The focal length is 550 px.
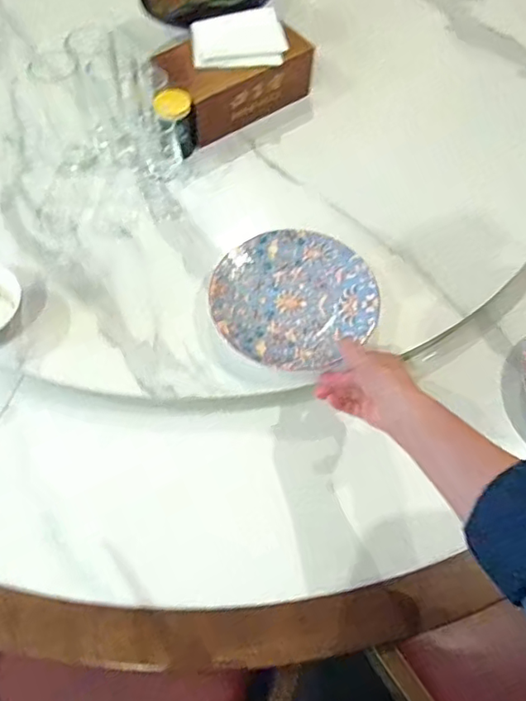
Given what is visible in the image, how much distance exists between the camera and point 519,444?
26.76 inches

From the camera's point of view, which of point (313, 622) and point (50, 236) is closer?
point (313, 622)

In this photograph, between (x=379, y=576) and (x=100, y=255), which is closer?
(x=379, y=576)

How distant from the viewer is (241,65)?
2.656ft

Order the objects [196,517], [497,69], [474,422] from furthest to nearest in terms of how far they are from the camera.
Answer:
[497,69]
[474,422]
[196,517]

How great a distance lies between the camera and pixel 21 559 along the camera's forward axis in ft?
1.92

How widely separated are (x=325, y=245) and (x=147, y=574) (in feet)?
1.51

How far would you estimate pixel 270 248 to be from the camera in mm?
736

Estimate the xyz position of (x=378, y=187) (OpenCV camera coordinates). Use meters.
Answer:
(0.160, -0.228, 0.788)

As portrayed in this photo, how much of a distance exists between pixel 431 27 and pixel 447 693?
105.0 cm

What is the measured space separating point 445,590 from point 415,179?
1.773 feet

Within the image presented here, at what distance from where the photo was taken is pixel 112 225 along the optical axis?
77.5cm

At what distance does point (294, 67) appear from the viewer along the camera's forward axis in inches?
33.31

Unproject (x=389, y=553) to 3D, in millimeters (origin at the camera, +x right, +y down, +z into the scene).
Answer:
(137, 221, 607)

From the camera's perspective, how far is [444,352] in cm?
72.8

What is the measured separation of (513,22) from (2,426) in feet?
3.63

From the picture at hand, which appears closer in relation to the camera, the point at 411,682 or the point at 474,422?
the point at 411,682

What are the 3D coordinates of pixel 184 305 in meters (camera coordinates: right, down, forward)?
(-0.103, -0.058, 0.717)

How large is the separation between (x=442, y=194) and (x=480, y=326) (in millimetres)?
201

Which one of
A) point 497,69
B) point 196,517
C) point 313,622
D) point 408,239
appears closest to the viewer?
point 313,622

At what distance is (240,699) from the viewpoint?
779mm

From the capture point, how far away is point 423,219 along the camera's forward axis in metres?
0.78

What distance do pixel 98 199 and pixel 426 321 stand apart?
48.8 cm
